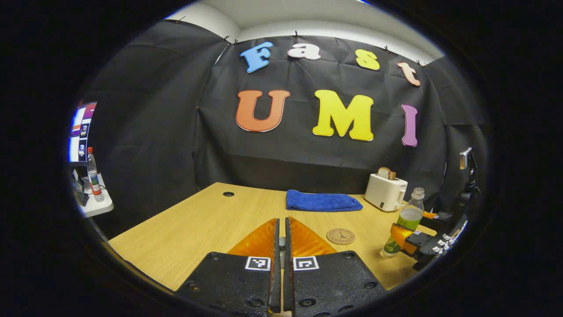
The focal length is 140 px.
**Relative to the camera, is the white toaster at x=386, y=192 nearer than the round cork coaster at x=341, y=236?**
No

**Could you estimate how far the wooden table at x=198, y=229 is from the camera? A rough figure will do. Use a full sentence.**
In this image, the depth of the wooden table at x=198, y=229 is roughly 0.29 m.

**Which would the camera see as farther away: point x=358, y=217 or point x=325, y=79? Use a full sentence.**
Of point x=358, y=217 and point x=325, y=79, the more distant from the viewpoint is point x=325, y=79.

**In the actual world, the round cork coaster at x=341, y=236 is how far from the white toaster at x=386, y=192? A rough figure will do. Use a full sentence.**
Taking depth into account, the round cork coaster at x=341, y=236 and the white toaster at x=386, y=192 are 0.31 m apart.

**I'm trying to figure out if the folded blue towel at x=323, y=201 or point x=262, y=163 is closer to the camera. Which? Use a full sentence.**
Between the folded blue towel at x=323, y=201 and point x=262, y=163, the lens is nearest to the folded blue towel at x=323, y=201.

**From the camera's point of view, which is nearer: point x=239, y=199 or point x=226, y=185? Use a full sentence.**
Of point x=239, y=199 and point x=226, y=185, the lower depth value goes to point x=239, y=199.

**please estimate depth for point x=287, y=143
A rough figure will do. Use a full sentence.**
In camera coordinates, point x=287, y=143 has a depth of 0.70 m.

